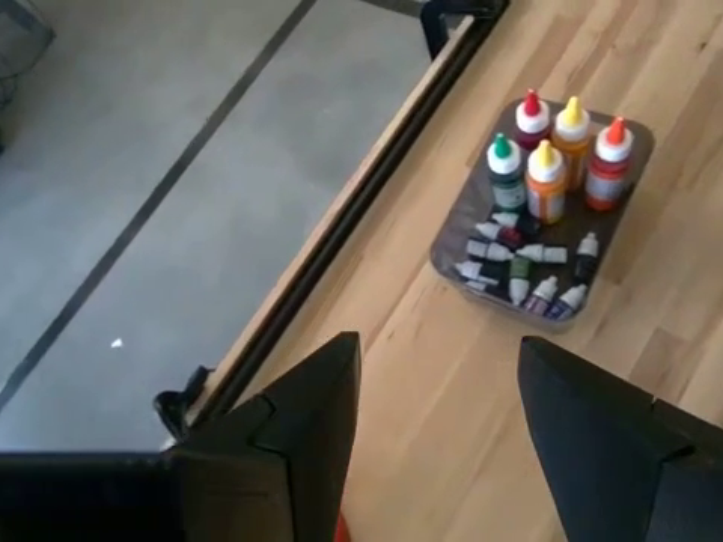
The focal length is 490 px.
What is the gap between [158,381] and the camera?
1656 millimetres

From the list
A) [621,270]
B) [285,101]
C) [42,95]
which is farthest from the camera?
[42,95]

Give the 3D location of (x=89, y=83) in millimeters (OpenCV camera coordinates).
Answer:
(-1253, -869, 2363)

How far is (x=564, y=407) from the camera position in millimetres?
79

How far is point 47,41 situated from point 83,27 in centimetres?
22.6

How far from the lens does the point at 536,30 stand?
57.3cm

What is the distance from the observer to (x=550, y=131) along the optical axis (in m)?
0.433

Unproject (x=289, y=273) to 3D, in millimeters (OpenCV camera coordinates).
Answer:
(-78, 3, 552)

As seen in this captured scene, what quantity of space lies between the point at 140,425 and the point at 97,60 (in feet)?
5.779

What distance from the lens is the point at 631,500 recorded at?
6.1 cm

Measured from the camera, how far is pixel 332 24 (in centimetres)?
195.1

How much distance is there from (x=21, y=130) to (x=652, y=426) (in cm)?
293.6

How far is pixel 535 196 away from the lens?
1.435 ft

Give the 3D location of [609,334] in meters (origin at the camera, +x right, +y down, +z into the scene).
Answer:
(0.229, 0.059, 0.430)

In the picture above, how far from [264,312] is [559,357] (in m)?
0.480

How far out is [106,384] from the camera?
1.731 m

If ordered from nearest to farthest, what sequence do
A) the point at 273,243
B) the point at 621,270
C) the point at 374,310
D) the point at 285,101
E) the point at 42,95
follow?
1. the point at 621,270
2. the point at 374,310
3. the point at 273,243
4. the point at 285,101
5. the point at 42,95

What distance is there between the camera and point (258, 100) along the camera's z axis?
6.360ft

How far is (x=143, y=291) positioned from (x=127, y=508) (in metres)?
1.927

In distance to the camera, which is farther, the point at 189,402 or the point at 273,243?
the point at 273,243

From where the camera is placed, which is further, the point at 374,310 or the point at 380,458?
the point at 374,310

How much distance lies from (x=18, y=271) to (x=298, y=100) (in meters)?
1.330
